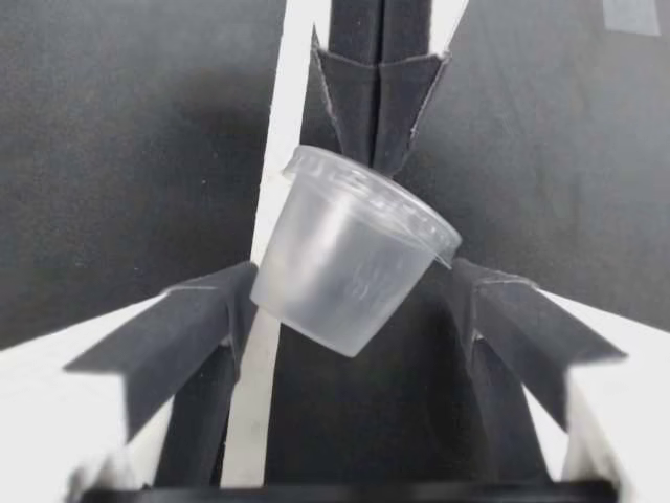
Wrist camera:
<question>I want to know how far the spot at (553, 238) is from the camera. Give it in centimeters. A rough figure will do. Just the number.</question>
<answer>17</answer>
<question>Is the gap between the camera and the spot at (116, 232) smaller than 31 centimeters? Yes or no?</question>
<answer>yes</answer>
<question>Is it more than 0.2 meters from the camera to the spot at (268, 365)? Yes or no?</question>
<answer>no</answer>
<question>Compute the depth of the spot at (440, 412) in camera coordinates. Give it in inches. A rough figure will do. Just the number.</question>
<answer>6</answer>
